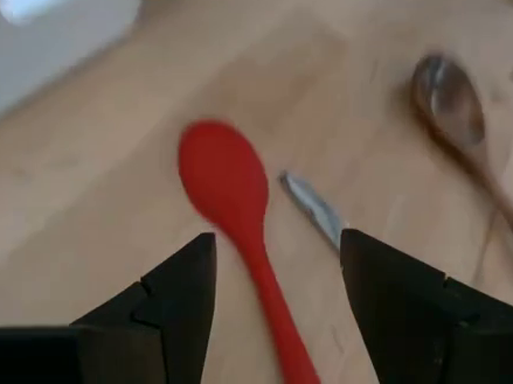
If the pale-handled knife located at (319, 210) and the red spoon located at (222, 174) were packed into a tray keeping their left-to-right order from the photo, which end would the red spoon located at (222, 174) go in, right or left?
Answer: Left
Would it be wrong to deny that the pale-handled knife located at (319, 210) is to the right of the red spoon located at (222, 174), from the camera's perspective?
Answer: Yes
